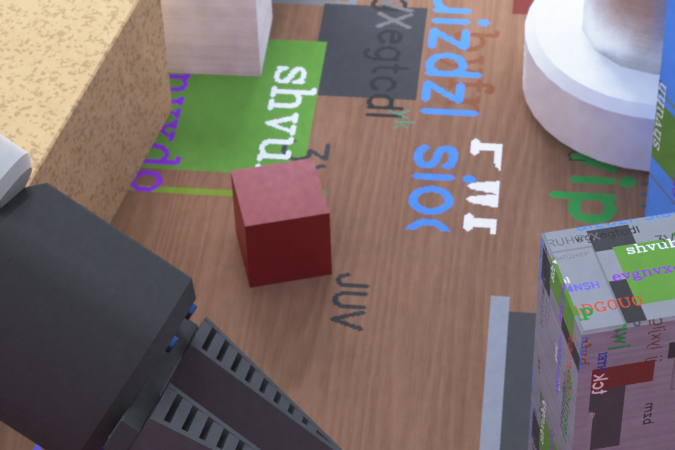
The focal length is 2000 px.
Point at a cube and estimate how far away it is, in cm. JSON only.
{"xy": [282, 222], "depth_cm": 74.4}
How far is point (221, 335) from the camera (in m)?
0.608
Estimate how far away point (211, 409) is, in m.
0.587
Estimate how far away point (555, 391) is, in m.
0.540
